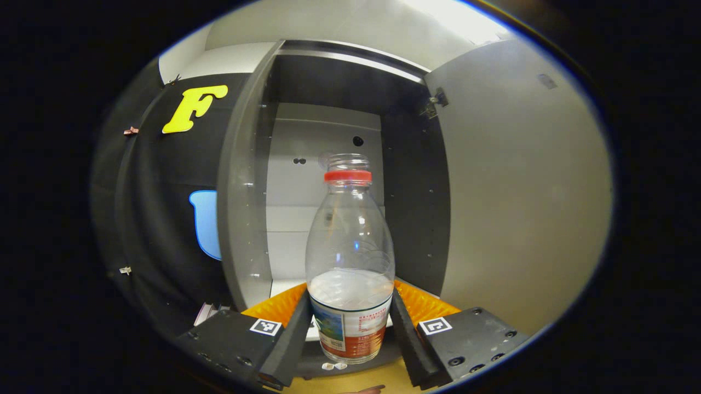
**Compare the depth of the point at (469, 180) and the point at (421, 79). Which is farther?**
The point at (421, 79)

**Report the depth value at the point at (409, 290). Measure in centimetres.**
~11.3 cm

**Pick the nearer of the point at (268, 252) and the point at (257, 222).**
The point at (257, 222)

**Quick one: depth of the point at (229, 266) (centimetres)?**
~14.1 cm

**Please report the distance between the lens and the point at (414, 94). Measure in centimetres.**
~35.0 cm

